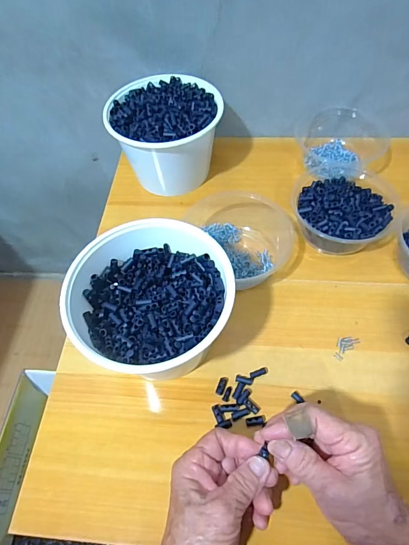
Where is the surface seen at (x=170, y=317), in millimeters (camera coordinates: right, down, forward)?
(-36, 47, 373)

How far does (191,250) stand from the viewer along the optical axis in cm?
40.8

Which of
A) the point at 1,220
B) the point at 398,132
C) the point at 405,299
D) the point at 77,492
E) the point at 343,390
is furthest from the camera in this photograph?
the point at 1,220

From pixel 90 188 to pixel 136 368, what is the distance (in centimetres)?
58.1

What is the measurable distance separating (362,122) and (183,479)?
594 mm

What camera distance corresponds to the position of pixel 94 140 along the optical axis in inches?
26.46

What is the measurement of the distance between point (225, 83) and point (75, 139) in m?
0.304

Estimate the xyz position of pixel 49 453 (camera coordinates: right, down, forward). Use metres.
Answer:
(-0.165, 0.193, 0.373)

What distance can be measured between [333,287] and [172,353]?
0.243m

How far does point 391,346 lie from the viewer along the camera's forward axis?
0.420 metres

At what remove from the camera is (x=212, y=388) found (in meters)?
0.399

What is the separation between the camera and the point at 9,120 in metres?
0.652

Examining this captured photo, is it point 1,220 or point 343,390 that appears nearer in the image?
point 343,390

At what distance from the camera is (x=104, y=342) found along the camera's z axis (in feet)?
1.141

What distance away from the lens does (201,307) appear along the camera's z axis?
0.367 m

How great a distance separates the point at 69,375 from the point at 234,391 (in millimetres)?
194

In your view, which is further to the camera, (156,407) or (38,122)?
(38,122)

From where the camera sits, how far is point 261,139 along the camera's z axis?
63.9cm

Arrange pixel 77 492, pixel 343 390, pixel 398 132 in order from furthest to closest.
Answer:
pixel 398 132 → pixel 343 390 → pixel 77 492

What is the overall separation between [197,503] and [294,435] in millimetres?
95

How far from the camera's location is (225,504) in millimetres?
273

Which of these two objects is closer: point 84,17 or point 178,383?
point 178,383

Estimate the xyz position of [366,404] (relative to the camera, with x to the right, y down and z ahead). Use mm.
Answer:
(175, 144, 385)
